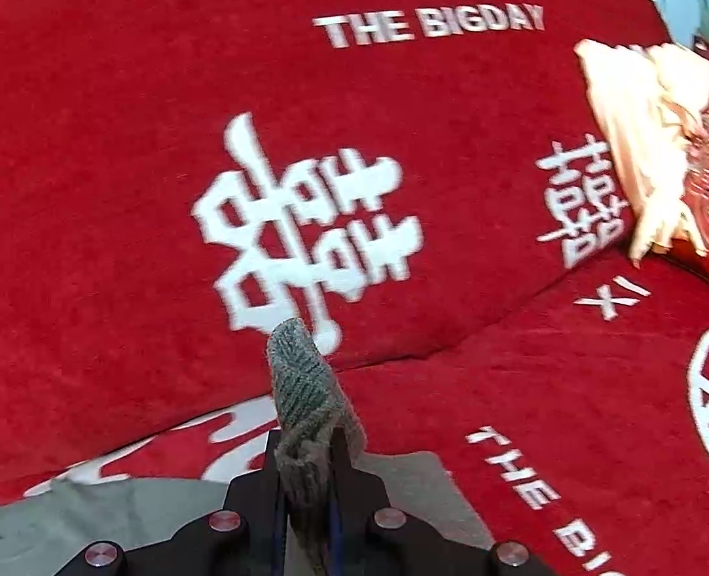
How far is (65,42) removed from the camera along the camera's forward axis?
0.23 m

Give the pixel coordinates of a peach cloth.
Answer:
[641,117]

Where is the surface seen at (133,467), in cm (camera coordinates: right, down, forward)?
(-21.3, 17.1, 31.9)

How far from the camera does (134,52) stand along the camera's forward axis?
0.862 feet

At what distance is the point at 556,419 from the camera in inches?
12.32

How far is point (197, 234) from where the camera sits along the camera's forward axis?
29.8 cm

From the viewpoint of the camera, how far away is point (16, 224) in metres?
0.24

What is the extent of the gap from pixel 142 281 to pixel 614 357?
441 millimetres

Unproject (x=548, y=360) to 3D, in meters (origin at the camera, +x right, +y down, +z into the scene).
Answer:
(0.198, 0.067, 0.369)

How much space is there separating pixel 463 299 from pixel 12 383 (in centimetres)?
43.5

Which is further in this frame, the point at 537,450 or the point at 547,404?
the point at 547,404

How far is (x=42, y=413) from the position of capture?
0.26 m

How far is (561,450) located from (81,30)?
54.6cm

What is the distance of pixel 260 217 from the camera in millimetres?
317

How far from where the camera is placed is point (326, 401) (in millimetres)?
106

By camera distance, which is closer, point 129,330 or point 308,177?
point 129,330

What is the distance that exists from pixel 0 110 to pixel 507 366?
1.749ft

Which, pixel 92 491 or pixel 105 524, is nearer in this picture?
pixel 105 524
